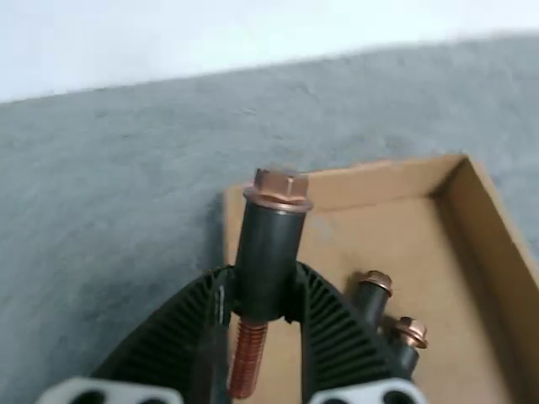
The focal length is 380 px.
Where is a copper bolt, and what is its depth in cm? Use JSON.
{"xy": [413, 330], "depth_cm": 20.9}
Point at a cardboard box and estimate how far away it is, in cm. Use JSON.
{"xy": [425, 222], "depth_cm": 26.8}
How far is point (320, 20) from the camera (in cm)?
35.2
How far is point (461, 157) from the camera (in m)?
0.250
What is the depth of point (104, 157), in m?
0.338
